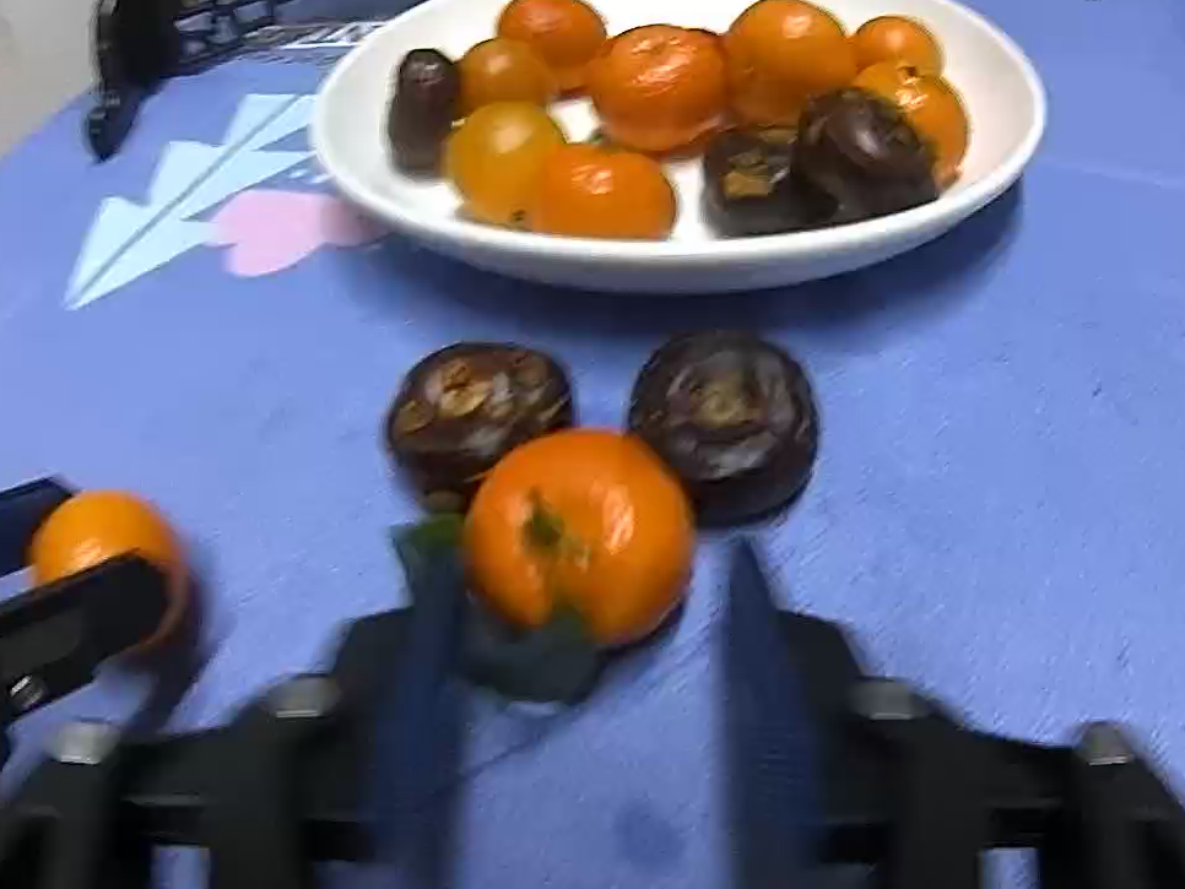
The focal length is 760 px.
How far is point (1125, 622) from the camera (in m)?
0.12
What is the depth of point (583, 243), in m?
0.16
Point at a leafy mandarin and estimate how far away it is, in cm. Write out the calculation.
Position in the image: (578, 534)
Opposite edges: (466, 513), (693, 553)
Span in the image = √((693 - 466)² + (553 - 513)²) = 230 px
Physical span ≈ 3.9 cm
Distance = focal length × physical span / span in the image = 760 × 3.9 / 230 = 12.9 cm
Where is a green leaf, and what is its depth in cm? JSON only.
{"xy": [524, 652], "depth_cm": 11.5}
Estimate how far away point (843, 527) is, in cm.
14.7
